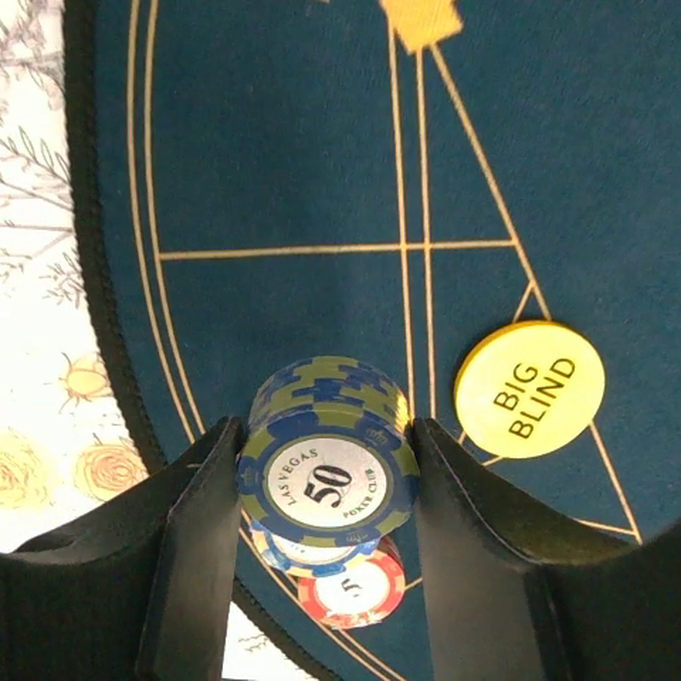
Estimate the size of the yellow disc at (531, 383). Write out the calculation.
Real size ≈ 5.2 cm
Opposite edges: (495, 455), (561, 324)
Apparent size = √((561 - 495)² + (455 - 324)²) = 147 px
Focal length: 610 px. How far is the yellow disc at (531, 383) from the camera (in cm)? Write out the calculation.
Distance from the camera = focal length · real size / apparent size = 610 · 5.2 / 147 = 21.6 cm
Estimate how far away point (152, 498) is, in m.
0.092
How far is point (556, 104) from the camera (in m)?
0.172
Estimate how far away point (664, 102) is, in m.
0.173
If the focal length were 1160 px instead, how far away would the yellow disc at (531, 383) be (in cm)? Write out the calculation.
Distance from the camera = focal length · real size / apparent size = 1160 · 5.2 / 147 = 41.0 cm
